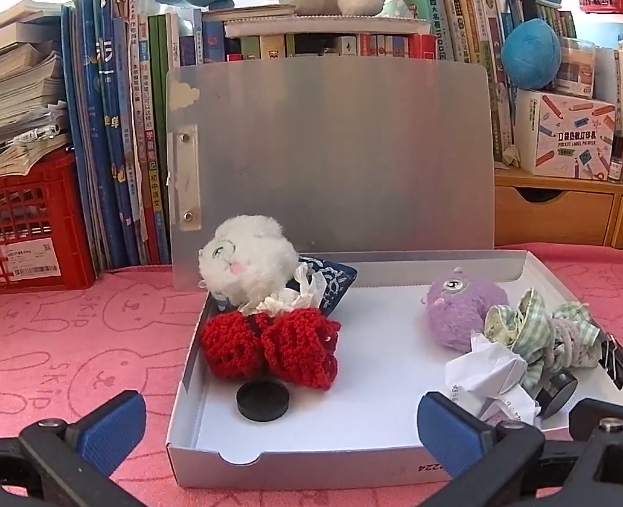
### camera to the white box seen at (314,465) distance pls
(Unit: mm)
204 mm

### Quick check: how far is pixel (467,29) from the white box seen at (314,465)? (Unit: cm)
47.4 cm

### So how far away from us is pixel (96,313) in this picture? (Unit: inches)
14.8 in

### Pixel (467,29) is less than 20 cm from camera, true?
no

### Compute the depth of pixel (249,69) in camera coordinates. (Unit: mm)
401 mm

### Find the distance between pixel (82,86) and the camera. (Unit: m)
0.362 m

